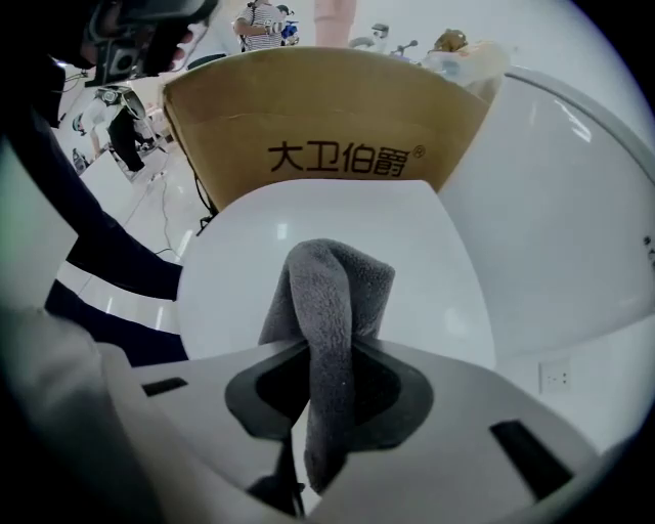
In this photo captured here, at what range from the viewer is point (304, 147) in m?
0.30

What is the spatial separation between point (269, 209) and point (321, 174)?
0.658ft

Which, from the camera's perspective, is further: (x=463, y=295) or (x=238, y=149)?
(x=238, y=149)

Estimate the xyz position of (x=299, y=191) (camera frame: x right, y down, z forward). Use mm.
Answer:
(-52, -122, 256)

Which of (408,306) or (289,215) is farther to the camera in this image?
(289,215)

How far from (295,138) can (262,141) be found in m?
0.07

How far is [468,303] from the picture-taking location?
6.24 inches

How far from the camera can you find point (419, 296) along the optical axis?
0.17 metres

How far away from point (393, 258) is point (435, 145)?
0.34 metres

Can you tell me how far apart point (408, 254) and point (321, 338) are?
0.564 ft

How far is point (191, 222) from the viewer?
0.71m

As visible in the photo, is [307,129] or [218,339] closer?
[218,339]

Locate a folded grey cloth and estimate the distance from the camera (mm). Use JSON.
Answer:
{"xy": [333, 298], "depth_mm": 94}

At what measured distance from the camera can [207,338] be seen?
0.490 feet

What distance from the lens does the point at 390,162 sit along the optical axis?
0.33 metres

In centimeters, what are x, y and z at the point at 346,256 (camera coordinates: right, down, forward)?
(1.2, -0.3, 10.8)

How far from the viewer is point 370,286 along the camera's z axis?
105mm

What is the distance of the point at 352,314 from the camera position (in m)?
0.10
